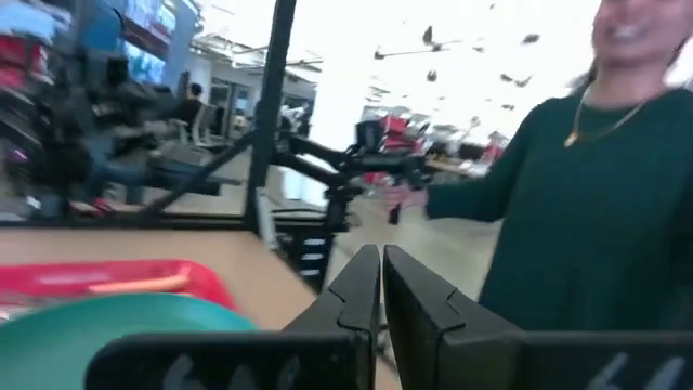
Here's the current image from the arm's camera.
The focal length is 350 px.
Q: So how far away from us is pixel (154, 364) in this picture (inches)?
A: 1.4
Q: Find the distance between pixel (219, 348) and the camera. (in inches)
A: 1.4
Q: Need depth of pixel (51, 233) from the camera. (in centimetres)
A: 60.2
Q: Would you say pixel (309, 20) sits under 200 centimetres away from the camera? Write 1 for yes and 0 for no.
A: 0
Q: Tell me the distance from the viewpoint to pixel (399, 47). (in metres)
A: 3.941
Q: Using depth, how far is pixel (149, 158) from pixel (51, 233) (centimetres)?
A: 41.9
